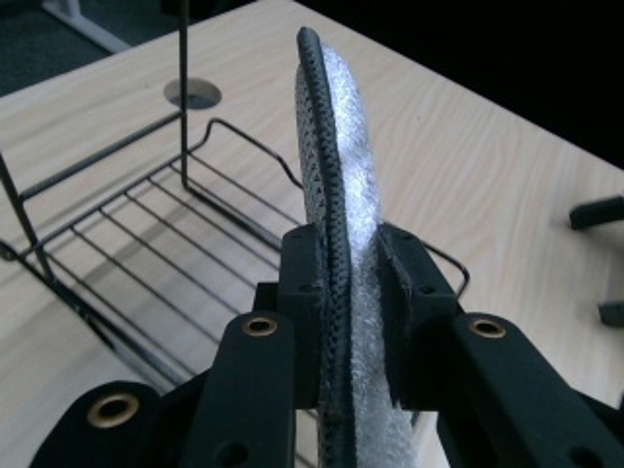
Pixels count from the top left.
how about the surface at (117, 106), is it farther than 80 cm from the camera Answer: Nope.
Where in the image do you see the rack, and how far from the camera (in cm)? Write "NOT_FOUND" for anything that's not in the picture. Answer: (139, 242), 26.5 cm
